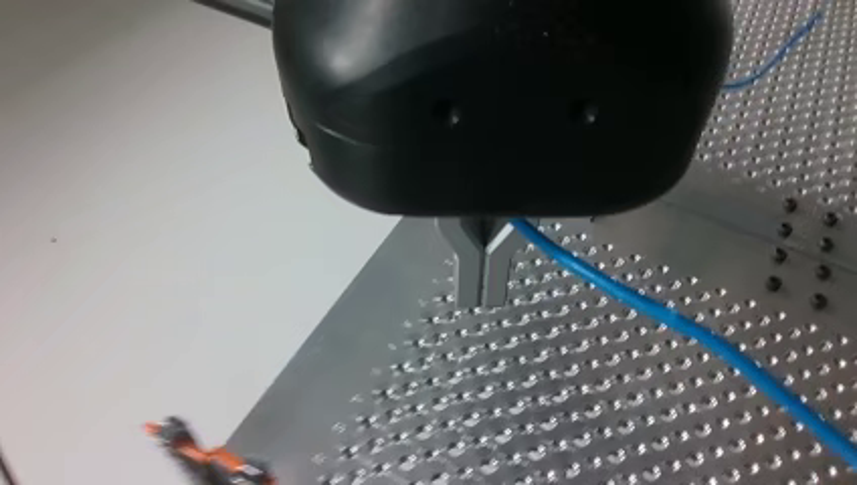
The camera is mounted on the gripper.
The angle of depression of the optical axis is 47 degrees.
